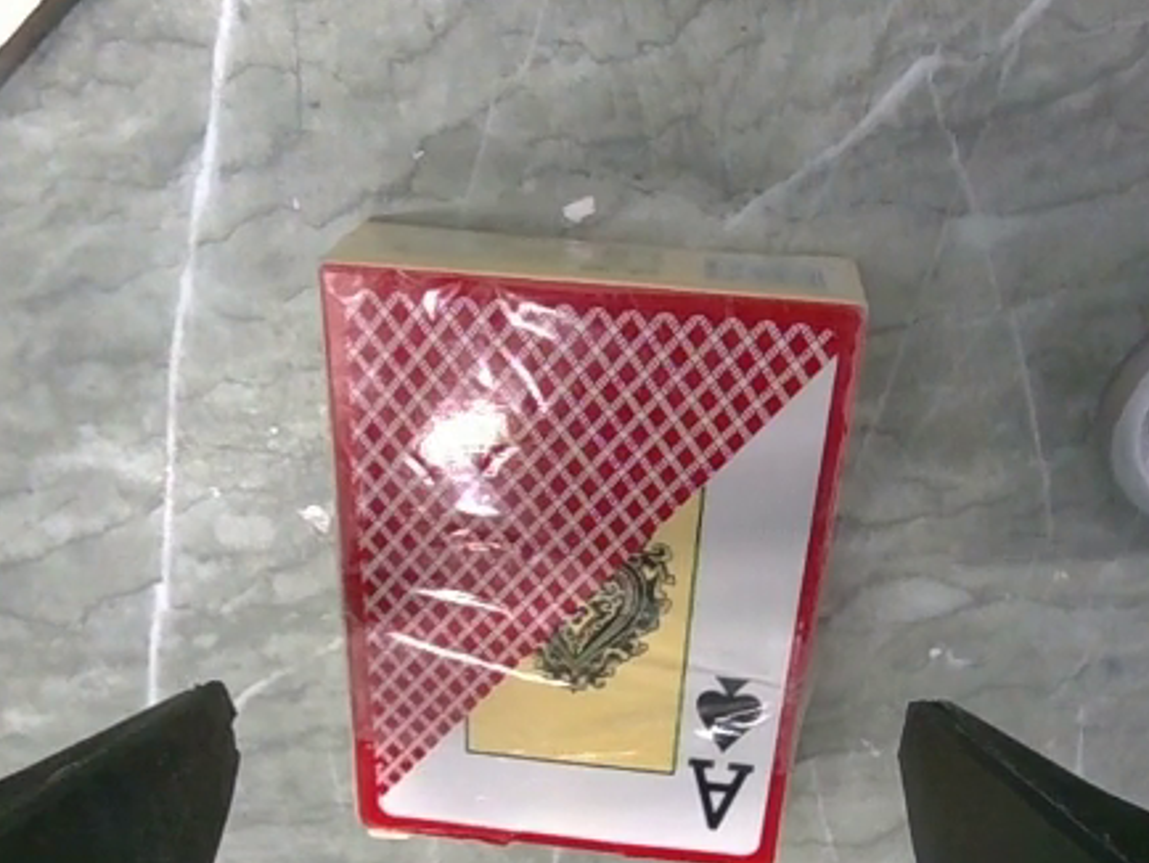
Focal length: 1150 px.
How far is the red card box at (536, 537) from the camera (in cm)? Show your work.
True size ≈ 6.4 cm
Edge pixels: (333, 517), (821, 566)
Apparent size = √((821 − 333)² + (566 − 517)²) = 490 px
Depth = focal length × true size / apparent size = 1150 × 6.4 / 490 = 15.0 cm
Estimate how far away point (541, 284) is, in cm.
13.5
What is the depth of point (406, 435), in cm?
14.5
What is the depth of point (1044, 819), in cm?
10.0
